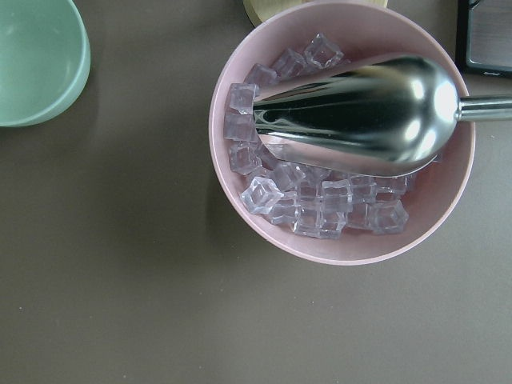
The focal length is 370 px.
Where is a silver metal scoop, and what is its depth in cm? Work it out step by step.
Pixel: (378, 116)
Opposite edges: (370, 59), (399, 174)
Span in pixels = √((399 - 370)² + (174 - 59)²) = 119 px
Real span ≈ 8.7 cm
Distance from the camera = focal length × real span / span in pixels = 370 × 8.7 / 119 = 27.1 cm
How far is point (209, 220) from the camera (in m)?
0.355
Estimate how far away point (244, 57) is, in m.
0.283
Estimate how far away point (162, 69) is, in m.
0.362
